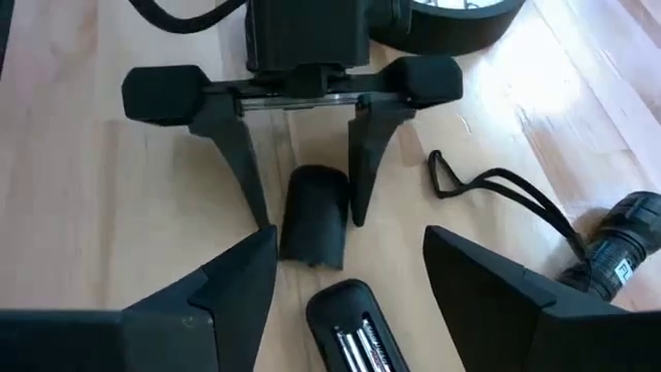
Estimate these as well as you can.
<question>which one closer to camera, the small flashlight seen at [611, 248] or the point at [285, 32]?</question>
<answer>the point at [285, 32]</answer>
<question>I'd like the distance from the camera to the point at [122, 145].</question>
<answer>230 mm</answer>
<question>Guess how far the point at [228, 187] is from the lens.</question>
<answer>228 mm</answer>
